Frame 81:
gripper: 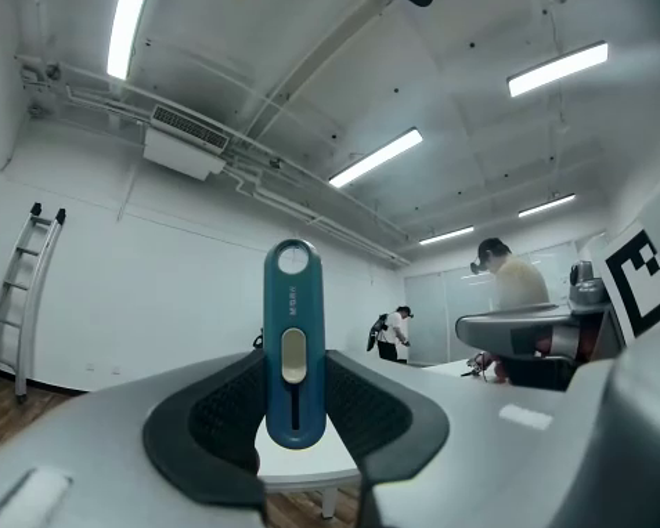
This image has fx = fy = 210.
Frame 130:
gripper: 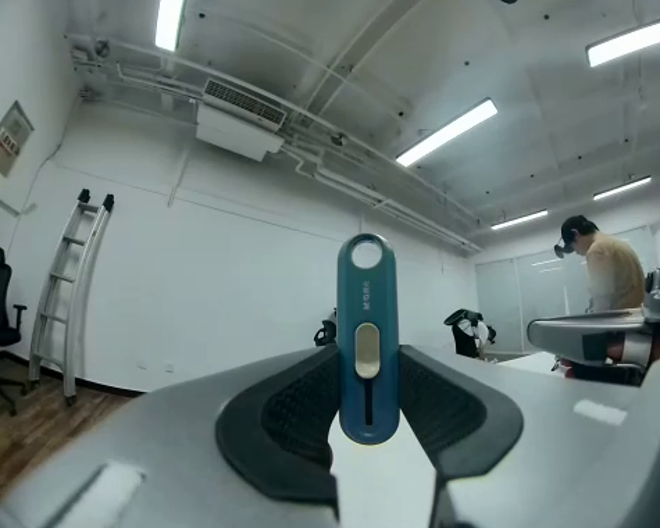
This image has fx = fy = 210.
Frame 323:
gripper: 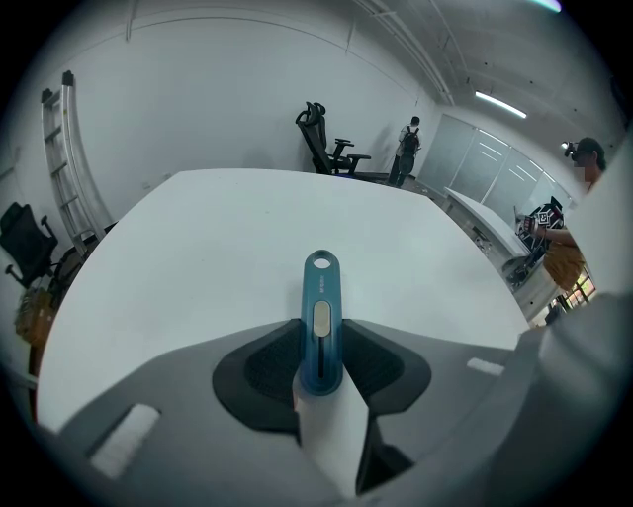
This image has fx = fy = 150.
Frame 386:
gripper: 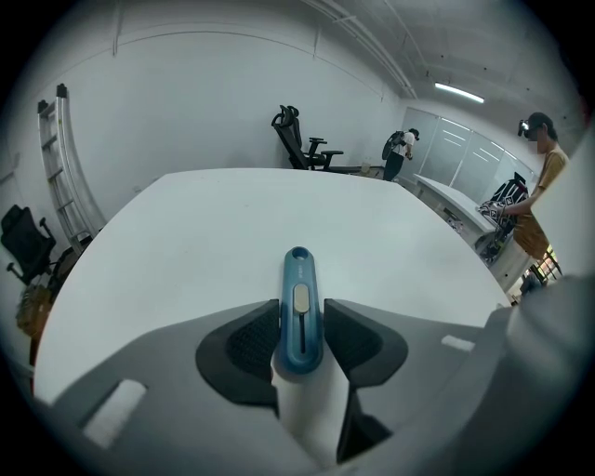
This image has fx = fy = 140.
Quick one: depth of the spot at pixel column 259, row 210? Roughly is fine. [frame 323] The spot at pixel column 259, row 210 lies at roughly 21 centimetres from the camera.
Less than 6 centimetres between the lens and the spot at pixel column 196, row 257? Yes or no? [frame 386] no
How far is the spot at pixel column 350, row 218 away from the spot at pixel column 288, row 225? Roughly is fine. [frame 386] The spot at pixel column 350, row 218 and the spot at pixel column 288, row 225 sit about 11 centimetres from each other.
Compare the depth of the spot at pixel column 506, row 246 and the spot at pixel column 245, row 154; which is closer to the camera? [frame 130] In the depth comparison of the spot at pixel column 506, row 246 and the spot at pixel column 245, row 154, the closer one is the spot at pixel column 245, row 154.
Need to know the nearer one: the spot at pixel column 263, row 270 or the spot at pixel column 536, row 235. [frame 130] Of the two, the spot at pixel column 263, row 270 and the spot at pixel column 536, row 235, the one nearest the camera is the spot at pixel column 263, row 270.
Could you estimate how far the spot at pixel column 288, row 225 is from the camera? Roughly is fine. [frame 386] Relative to the camera, the spot at pixel column 288, row 225 sits at a depth of 19 centimetres.
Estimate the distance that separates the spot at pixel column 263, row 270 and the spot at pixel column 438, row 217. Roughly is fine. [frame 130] The spot at pixel column 438, row 217 lies at a distance from the spot at pixel column 263, row 270 of about 249 centimetres.
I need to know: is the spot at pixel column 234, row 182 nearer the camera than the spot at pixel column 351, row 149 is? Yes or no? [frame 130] yes
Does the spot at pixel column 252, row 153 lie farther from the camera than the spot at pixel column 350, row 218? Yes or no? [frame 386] yes
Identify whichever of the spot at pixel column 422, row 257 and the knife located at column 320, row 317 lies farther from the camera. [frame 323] Between the spot at pixel column 422, row 257 and the knife located at column 320, row 317, the one lying at greater depth is the spot at pixel column 422, row 257.
